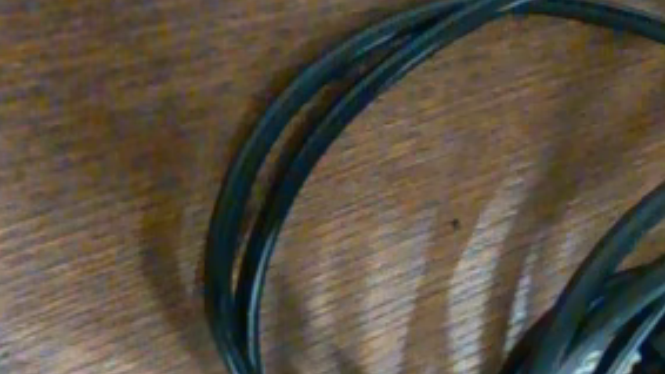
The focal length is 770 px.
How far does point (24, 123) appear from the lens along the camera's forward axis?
3.84 inches

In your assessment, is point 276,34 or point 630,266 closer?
point 276,34

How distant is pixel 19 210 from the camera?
3.94 inches

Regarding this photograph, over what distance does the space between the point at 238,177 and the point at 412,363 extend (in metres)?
0.04

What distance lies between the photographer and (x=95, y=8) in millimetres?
96

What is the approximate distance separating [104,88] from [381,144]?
35 millimetres

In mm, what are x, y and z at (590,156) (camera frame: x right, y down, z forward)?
(41, -5, 118)

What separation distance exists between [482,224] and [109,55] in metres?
0.06

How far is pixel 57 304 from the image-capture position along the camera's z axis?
104 millimetres

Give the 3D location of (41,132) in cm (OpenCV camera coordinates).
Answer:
(-3.3, -0.6, 9.8)

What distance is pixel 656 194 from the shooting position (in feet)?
0.38

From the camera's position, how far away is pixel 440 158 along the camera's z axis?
0.366 feet

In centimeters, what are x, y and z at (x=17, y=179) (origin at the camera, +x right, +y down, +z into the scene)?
(-3.6, 0.0, 9.9)

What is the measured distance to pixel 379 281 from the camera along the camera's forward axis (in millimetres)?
115

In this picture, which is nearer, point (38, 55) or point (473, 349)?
point (38, 55)

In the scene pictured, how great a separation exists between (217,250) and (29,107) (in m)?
0.03

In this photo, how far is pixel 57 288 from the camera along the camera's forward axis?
0.340 ft

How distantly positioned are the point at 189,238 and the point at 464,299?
0.04 meters

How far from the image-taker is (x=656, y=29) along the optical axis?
0.11 metres
